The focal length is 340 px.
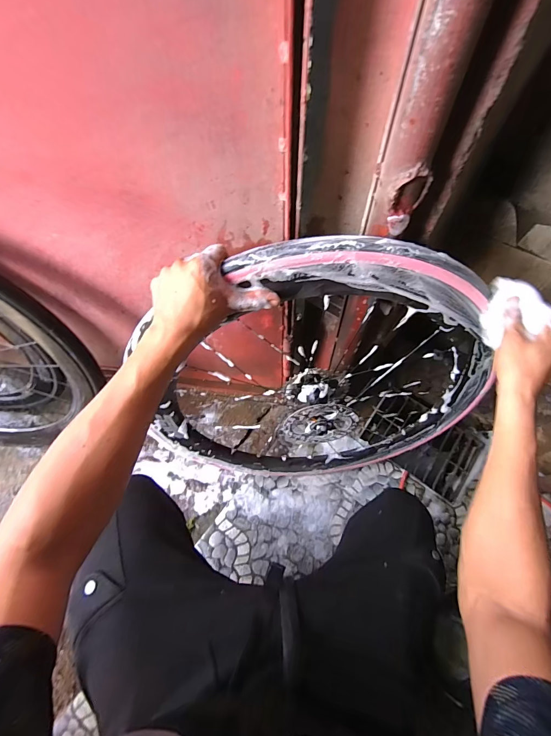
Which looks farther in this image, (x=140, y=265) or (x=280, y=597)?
(x=140, y=265)

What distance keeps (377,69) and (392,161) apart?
0.095 meters

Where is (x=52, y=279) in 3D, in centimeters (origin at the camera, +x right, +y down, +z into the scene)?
(-41.1, -16.5, 66.2)

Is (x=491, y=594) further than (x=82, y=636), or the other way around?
(x=82, y=636)

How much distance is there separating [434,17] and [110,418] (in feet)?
1.412

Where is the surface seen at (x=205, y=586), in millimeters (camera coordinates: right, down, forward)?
(-100, 323, 520)

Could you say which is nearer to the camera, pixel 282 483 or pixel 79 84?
pixel 79 84

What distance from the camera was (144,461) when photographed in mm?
963

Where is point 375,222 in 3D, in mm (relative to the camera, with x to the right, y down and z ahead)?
(122, -175, 400)

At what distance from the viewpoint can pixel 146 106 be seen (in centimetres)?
36.7

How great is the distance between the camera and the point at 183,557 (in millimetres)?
541

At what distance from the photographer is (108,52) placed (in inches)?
12.97

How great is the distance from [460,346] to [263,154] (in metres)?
0.408

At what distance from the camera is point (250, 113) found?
359 millimetres

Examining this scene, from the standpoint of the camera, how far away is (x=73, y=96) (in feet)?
1.213

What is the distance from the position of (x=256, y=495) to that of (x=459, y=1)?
0.900 m

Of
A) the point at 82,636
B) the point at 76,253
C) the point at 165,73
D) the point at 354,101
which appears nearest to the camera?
the point at 165,73

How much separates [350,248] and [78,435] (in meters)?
0.345

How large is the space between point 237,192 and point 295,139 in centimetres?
11.2

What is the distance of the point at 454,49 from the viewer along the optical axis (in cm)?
24.8

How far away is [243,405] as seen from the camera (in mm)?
1030

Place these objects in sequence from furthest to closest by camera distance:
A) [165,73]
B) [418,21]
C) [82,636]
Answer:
[82,636], [165,73], [418,21]

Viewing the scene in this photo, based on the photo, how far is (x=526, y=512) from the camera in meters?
0.362
